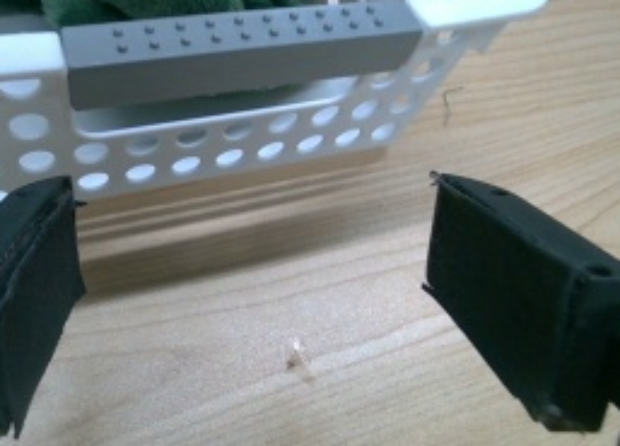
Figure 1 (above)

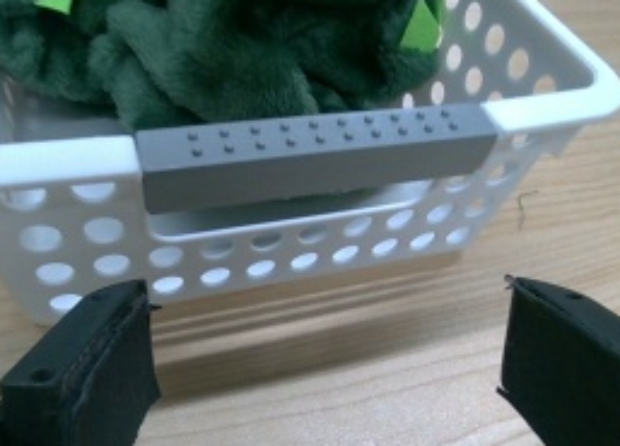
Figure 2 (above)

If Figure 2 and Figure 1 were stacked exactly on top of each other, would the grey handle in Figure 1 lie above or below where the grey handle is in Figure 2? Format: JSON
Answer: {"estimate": "above"}
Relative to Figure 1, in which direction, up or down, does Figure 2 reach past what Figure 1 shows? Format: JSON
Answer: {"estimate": "up"}
